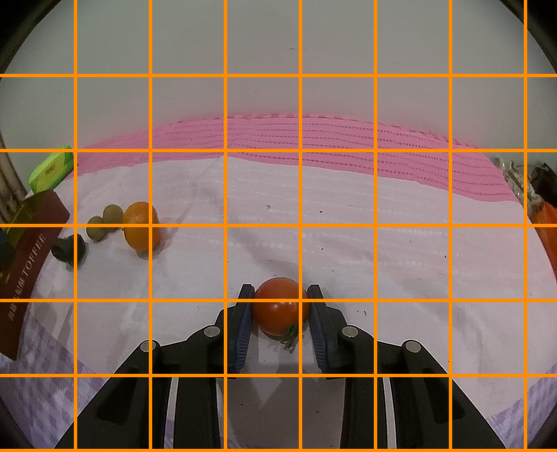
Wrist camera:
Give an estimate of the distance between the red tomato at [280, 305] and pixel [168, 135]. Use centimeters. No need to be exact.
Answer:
34 cm.
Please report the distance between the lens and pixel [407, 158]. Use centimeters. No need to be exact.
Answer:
24 cm.
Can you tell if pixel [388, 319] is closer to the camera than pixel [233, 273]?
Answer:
Yes.
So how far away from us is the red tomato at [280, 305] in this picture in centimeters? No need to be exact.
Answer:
10 cm.
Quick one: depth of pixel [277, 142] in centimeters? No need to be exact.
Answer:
26 cm.
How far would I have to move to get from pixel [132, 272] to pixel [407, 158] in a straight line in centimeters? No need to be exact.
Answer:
33 cm.
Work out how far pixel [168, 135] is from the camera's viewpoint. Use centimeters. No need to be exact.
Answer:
30 cm.
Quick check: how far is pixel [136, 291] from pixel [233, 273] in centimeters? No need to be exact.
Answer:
8 cm.
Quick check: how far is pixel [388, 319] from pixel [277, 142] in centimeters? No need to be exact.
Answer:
23 cm.
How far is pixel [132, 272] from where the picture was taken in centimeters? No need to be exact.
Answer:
14 cm.
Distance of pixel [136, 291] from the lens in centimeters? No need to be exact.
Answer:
13 cm.
